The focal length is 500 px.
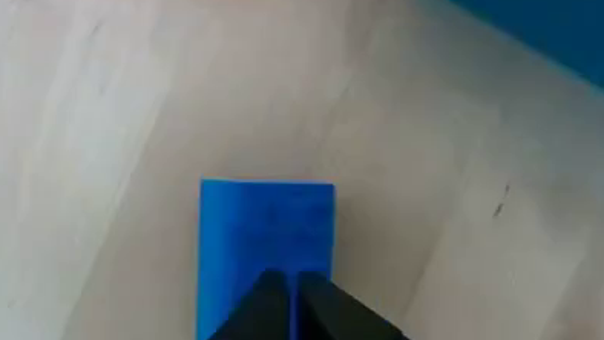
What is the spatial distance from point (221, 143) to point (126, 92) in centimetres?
3.1

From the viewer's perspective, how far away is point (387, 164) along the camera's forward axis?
159 mm

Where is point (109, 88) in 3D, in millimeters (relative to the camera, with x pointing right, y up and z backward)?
(-56, 24, -140)

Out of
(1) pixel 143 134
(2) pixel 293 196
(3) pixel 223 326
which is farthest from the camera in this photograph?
(1) pixel 143 134

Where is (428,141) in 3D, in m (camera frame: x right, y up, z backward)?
(0.038, 0.008, -0.162)

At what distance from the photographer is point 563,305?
173mm

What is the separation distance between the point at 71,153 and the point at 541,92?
14.7 cm

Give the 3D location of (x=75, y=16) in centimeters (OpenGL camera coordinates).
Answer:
(-6.5, 4.4, -13.8)

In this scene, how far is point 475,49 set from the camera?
0.541ft

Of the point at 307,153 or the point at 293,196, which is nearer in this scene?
the point at 293,196

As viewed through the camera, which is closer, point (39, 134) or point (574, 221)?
point (39, 134)

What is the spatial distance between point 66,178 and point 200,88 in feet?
0.155

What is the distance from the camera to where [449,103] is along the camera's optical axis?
163 millimetres

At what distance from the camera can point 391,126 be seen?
6.26 inches

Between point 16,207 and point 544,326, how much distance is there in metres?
0.172

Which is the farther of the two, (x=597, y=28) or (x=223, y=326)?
(x=597, y=28)

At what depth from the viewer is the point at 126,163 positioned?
0.141 m

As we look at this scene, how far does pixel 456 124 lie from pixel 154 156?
3.69 inches

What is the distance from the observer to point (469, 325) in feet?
0.544

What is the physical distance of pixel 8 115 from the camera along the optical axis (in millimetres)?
133

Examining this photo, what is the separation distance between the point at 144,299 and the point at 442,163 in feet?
0.332

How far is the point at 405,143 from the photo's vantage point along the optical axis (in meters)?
0.160

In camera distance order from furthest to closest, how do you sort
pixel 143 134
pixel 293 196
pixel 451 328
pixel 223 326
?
pixel 451 328 → pixel 143 134 → pixel 293 196 → pixel 223 326
